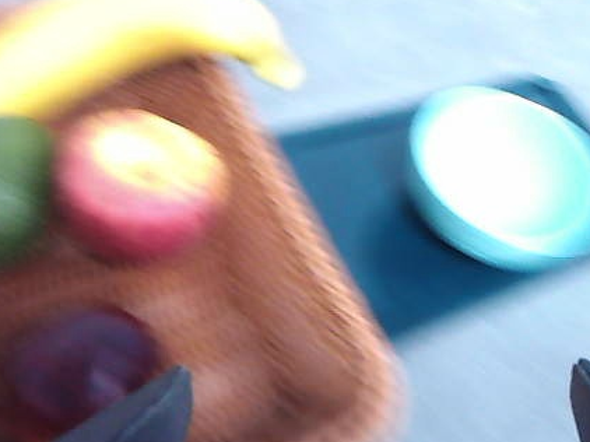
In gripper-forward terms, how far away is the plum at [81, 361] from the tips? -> 10.4 centimeters
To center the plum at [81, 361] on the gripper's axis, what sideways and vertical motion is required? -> left 11.5 centimeters, then down 6.1 centimeters
